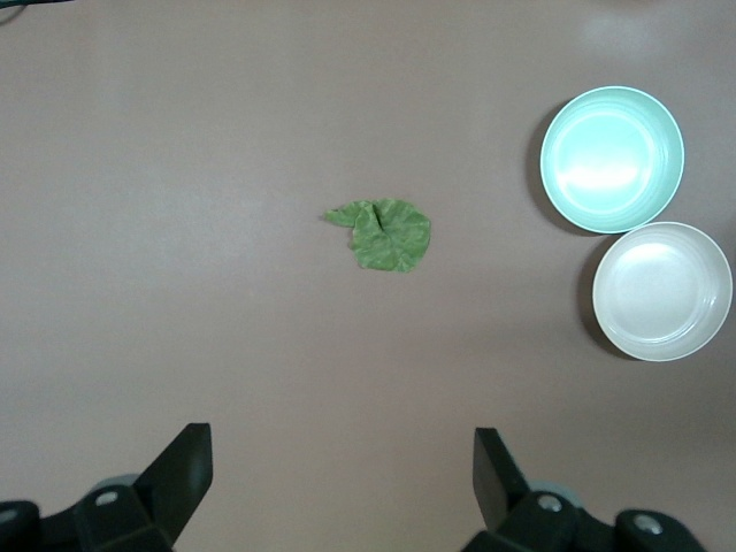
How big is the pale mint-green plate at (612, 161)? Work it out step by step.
Actual span ≈ 19.9 cm
Edge pixels: (612, 86), (612, 232)
Span in pixels = 232 - 86 = 146 px
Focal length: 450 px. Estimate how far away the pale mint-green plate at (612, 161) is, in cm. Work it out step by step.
Depth = focal length × actual span / span in pixels = 450 × 19.9 / 146 = 61.3 cm
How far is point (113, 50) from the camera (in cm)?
61.6
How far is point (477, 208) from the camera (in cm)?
63.6
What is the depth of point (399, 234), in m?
0.635
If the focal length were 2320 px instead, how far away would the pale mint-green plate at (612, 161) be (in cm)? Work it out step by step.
Depth = focal length × actual span / span in pixels = 2320 × 19.9 / 146 = 316.2 cm
